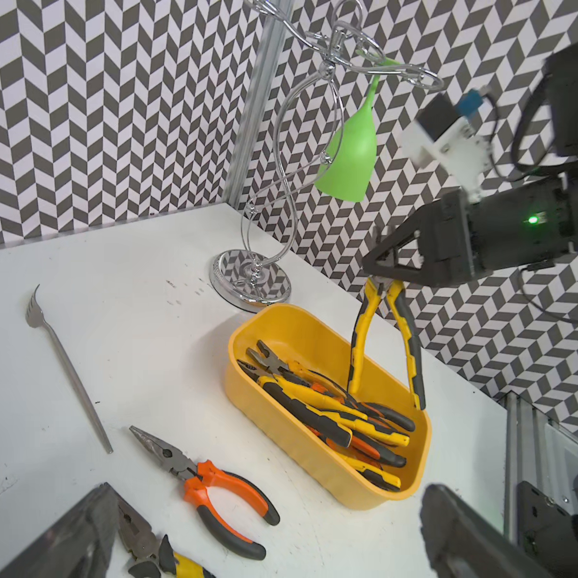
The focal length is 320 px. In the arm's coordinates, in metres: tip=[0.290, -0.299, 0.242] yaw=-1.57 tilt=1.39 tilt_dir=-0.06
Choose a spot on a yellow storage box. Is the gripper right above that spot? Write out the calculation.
Yellow storage box: at (288, 440)
Going straight down, the gripper lands: below the image
Gap right in the image ~ 0.099 m
Gap up in the image ~ 0.145 m
Image right, in the arm's axes = (cos(yaw), sin(yaw)) = (cos(-1.57), sin(-1.57)) = (0.001, -1.000)
Image up, in the arm's axes = (-sin(yaw), cos(yaw)) = (1.000, 0.001)
Move = gap right * image right + gap up * image up = 0.099 * (0.001, -1.000) + 0.145 * (1.000, 0.001) = (0.145, -0.099) m
New position = tip + move = (0.290, -0.299) + (0.145, -0.099) = (0.435, -0.398) m
Distance to move = sqrt(0.145**2 + (-0.099)**2) = 0.176 m
Lined up (within 0.02 m)? 0.176 >= 0.02, so no
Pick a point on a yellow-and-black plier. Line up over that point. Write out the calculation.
Yellow-and-black plier: at (358, 340)
Going straight down, the gripper lands: below the image
Gap right in the image ~ 0.159 m
Gap up in the image ~ 0.223 m
Image right, in the arm's axes = (cos(yaw), sin(yaw)) = (cos(-1.57), sin(-1.57)) = (0.001, -1.000)
Image up, in the arm's axes = (-sin(yaw), cos(yaw)) = (1.000, 0.001)
Move = gap right * image right + gap up * image up = 0.159 * (0.001, -1.000) + 0.223 * (1.000, 0.001) = (0.223, -0.159) m
New position = tip + move = (0.290, -0.299) + (0.223, -0.159) = (0.513, -0.458) m
Distance to move = sqrt(0.223**2 + (-0.159)**2) = 0.274 m
Lined up before the move (within 0.02 m)? 0.274 >= 0.02, so no
